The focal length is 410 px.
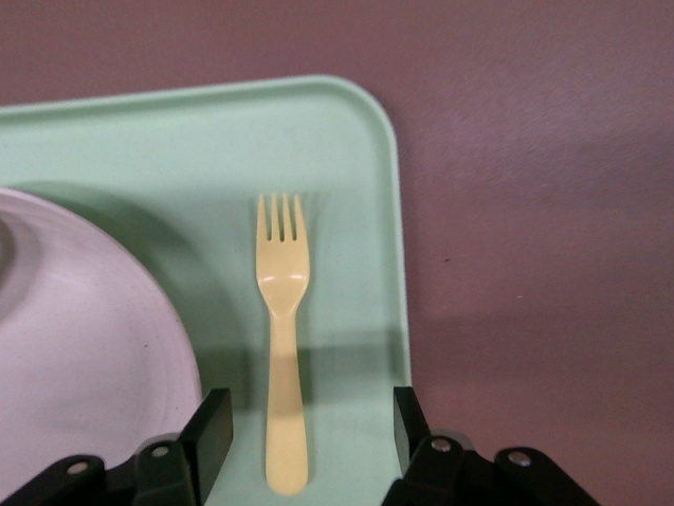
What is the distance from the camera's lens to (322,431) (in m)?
0.212

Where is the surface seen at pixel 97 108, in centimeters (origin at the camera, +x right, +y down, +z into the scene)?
(-10.7, -6.4, 18.2)

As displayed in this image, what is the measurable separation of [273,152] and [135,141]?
0.212 feet

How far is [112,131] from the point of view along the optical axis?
0.190m

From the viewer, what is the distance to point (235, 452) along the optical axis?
0.216 m

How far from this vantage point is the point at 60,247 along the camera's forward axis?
0.196 metres

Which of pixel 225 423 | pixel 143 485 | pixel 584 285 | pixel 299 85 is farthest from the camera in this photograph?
pixel 584 285

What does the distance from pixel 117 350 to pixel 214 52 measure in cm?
15.2

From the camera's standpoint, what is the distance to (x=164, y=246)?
0.198 metres

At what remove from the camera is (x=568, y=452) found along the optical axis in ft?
0.702

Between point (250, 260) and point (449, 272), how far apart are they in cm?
9.7

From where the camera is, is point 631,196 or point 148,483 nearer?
point 148,483

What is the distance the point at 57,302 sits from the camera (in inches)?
7.94

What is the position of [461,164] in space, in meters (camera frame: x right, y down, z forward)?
(0.058, -0.041, 0.191)

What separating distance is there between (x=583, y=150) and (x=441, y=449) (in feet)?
0.506

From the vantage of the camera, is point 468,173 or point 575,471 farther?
point 575,471

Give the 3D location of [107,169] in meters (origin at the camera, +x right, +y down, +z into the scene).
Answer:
(-0.109, -0.039, 0.193)

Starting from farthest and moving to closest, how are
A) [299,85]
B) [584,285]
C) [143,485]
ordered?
1. [584,285]
2. [299,85]
3. [143,485]

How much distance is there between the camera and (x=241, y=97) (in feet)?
0.600

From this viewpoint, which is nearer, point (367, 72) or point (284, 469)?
point (367, 72)

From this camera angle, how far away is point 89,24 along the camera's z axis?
185mm

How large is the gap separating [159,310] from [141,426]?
6.7cm

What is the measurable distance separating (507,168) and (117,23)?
19.0 cm
